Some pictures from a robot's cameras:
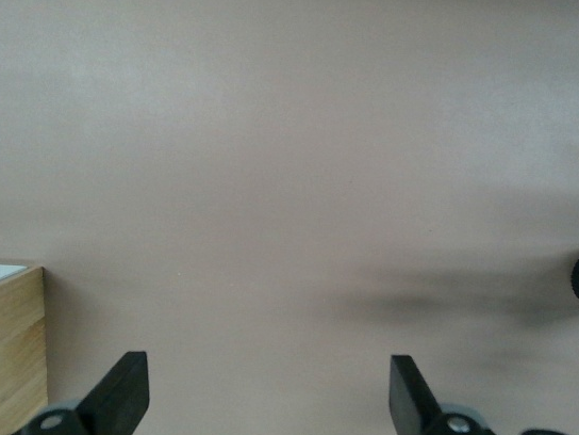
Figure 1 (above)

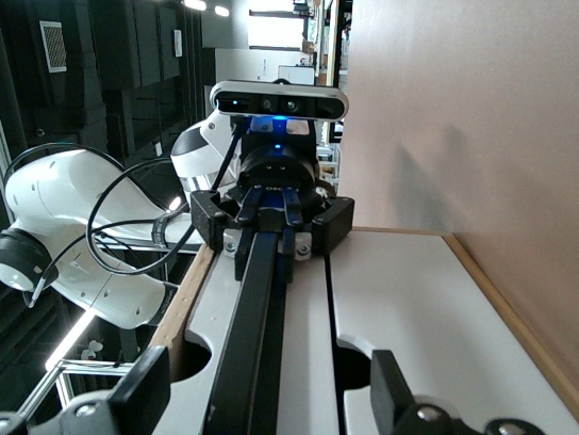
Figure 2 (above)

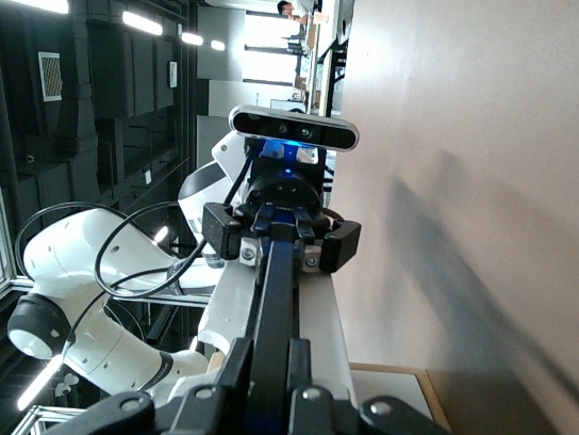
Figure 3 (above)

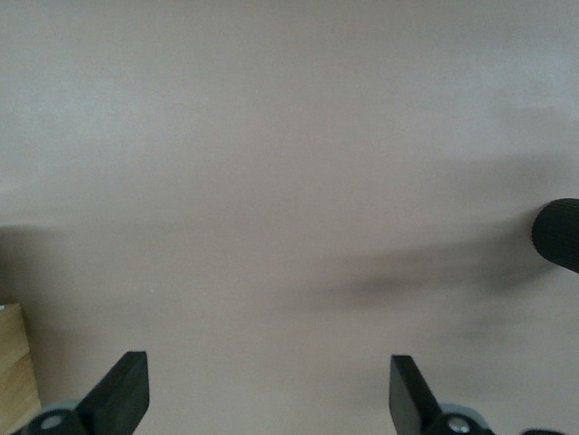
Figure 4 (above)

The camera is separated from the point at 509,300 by 23.9 inches.
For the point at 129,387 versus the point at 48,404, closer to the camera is the point at 129,387.
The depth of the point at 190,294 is 23.9 inches.
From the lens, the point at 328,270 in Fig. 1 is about 23.0 inches away.
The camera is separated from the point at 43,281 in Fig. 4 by 23.9 inches.
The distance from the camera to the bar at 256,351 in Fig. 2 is 6.2 inches.
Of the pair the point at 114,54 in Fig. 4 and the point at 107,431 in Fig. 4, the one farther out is the point at 114,54 in Fig. 4.
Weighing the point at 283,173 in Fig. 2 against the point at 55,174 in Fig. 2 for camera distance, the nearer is the point at 283,173 in Fig. 2.
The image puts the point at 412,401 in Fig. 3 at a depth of 13.9 inches.
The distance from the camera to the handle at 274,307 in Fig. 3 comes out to 7.0 inches.
